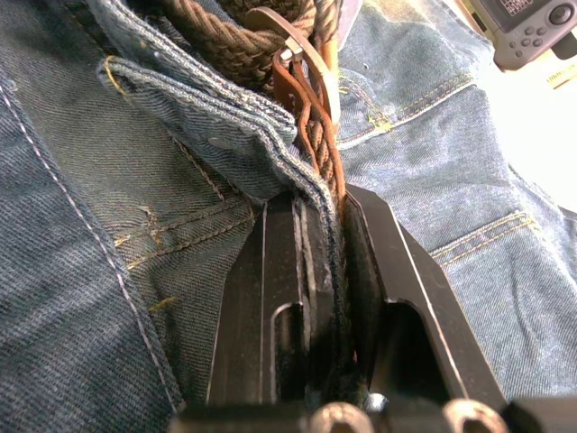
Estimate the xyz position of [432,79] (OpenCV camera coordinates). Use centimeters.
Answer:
(7.7, -7.1, 18.8)

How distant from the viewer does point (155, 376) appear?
80mm

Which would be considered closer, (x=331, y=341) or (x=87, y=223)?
(x=331, y=341)

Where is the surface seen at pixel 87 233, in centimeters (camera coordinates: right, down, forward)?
(-4.9, 0.5, 8.8)

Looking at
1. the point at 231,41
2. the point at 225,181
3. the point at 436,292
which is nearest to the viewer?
the point at 436,292

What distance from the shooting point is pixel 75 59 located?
0.115 meters

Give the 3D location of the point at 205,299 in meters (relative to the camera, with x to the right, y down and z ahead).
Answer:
(-0.022, 0.023, 0.094)

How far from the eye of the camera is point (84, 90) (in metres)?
0.111

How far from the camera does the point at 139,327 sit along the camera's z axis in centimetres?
8.3

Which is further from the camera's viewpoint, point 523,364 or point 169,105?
point 523,364

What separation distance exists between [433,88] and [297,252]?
158 millimetres

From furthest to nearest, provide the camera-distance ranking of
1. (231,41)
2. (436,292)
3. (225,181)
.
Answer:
(225,181) > (231,41) > (436,292)

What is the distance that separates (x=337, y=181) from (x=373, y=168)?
69mm

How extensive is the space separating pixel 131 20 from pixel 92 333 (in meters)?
0.067

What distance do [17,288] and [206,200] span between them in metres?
0.051

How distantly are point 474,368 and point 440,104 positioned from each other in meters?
0.157

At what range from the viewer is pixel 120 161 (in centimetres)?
10.4

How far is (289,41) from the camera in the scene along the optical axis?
0.278 feet

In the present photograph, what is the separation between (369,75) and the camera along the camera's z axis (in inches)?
7.31

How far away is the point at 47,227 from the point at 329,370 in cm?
7.2

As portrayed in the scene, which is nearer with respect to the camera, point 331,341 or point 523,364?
point 331,341

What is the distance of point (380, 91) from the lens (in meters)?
0.178

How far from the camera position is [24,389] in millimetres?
70
